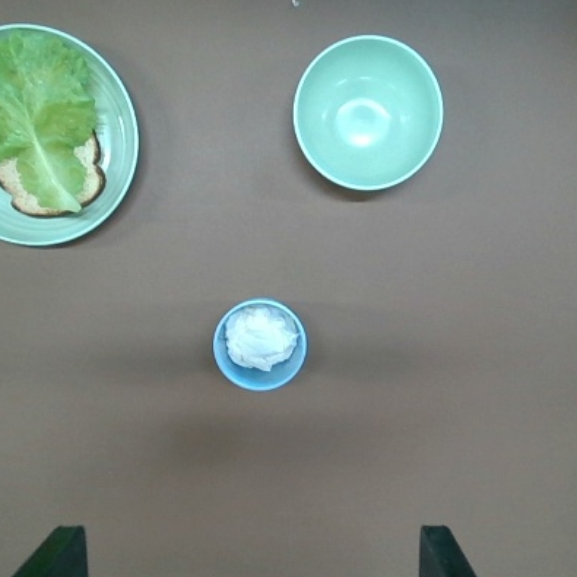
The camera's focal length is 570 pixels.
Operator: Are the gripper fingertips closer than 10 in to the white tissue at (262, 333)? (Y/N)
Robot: N
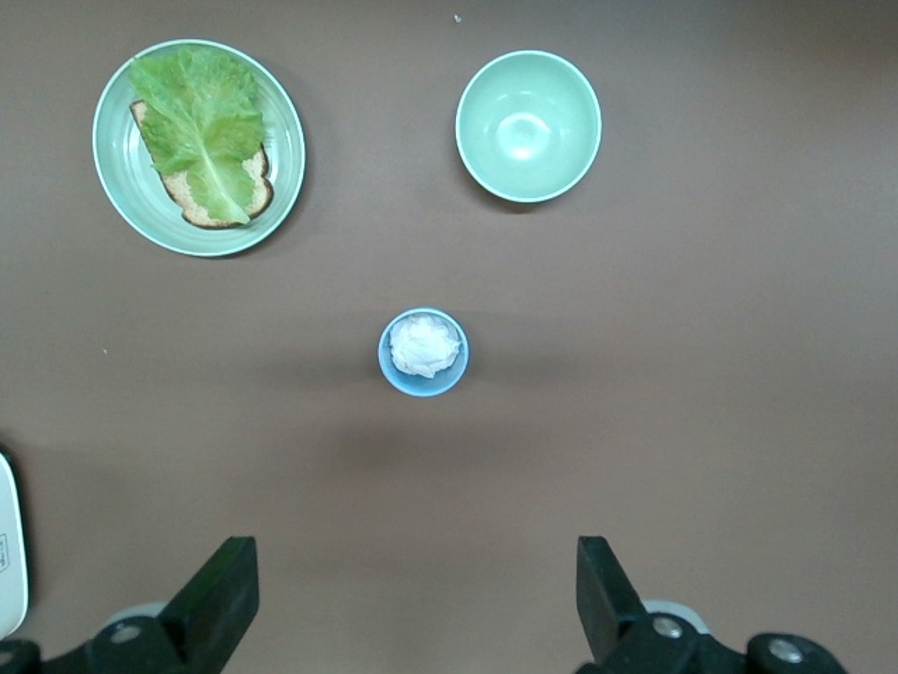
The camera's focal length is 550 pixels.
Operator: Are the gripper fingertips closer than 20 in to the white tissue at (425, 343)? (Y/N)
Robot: Y
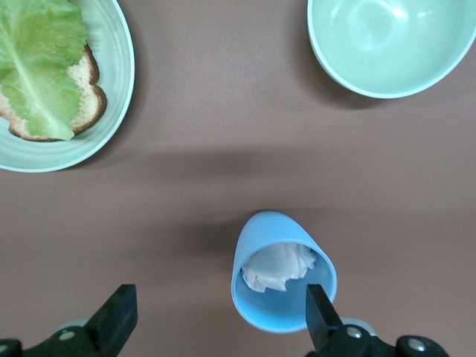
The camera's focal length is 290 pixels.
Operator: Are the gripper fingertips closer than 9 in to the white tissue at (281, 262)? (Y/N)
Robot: Y
